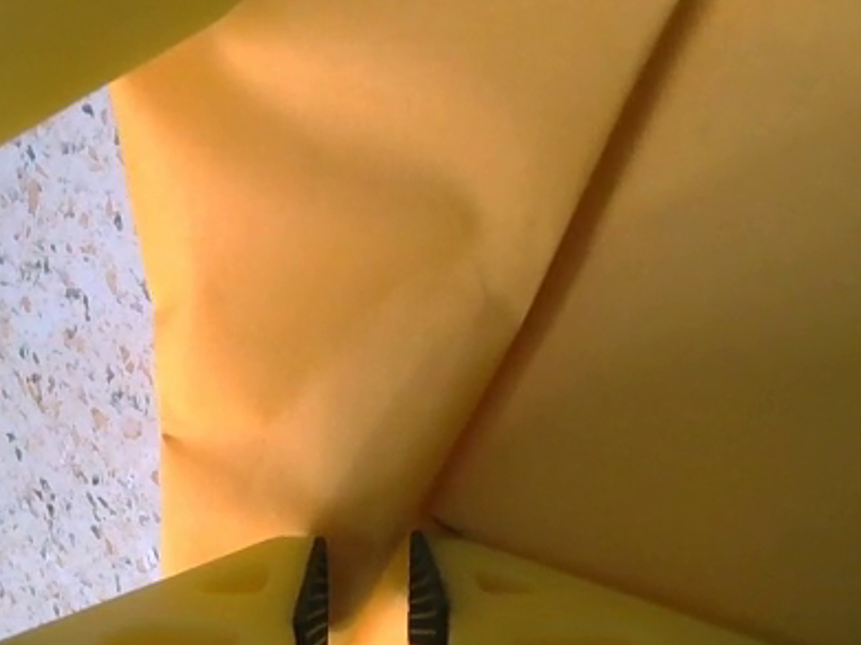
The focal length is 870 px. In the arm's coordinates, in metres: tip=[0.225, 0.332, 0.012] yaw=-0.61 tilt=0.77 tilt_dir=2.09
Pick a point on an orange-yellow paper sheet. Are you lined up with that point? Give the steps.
Orange-yellow paper sheet: at (646, 31)
Going straight down, the gripper lands at: (370, 579)
Offset right in the image ≈ 0.028 m
Offset up in the image ≈ 0.055 m
Image right, in the arm's axes = (cos(yaw), sin(yaw)) = (cos(-0.61), sin(-0.61)) = (0.820, -0.573)
Image up, in the arm's axes = (-sin(yaw), cos(yaw)) = (0.573, 0.820)
Move = offset right · image right + offset up · image up = 0.028 · (0.820, -0.573) + 0.055 · (0.573, 0.820) = (0.054, 0.029) m
Goal = tip + move = (0.225, 0.332) + (0.054, 0.029) = (0.279, 0.361) m
Distance to move = √(0.054² + 0.029²) = 0.061 m
Lined up (within 0.02 m)? 0.061 ≥ 0.02, so no
